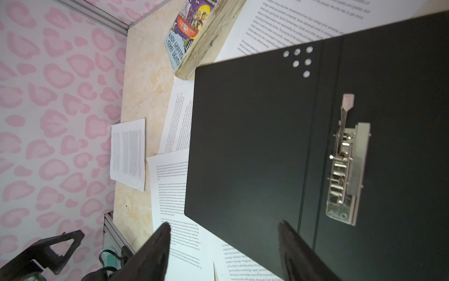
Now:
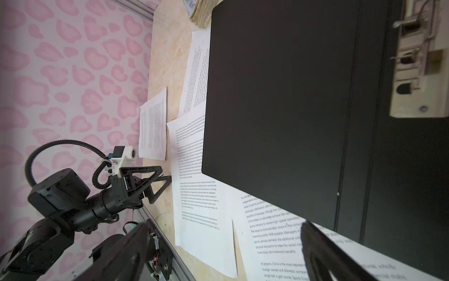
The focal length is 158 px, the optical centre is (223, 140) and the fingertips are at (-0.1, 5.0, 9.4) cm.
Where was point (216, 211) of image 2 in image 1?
[198, 251]
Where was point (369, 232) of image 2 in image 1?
out of view
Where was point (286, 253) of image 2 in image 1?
out of view
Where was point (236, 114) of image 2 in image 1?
[218, 173]
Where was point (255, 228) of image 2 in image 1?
[233, 272]
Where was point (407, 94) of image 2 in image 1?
[335, 203]
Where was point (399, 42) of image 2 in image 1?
[332, 169]
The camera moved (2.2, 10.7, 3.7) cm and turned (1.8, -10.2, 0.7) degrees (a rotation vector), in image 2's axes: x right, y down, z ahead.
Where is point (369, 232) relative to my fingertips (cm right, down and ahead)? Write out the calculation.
In image 1: out of view, so can't triangulate
Estimated depth ≈ 13.5 cm
Right of the camera ≈ 12.6 cm
Down from the camera ≈ 7.3 cm
From the fingertips = (right, down, depth) − fingertips = (12.6, 7.3, 13.5) − (-0.1, 5.0, 9.4) = (12.7, 2.3, 4.1) cm
Between the fingers? no
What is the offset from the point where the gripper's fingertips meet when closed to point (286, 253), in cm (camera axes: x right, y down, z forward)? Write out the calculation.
In image 1: out of view, so can't triangulate
Estimated depth ≈ 18.9 cm
Right of the camera ≈ 7.6 cm
Down from the camera ≈ 12.6 cm
From the fingertips = (right, down, depth) − fingertips = (7.6, 12.6, 18.9) − (-0.1, 5.0, 9.4) = (7.7, 7.6, 9.5) cm
Between the fingers? no
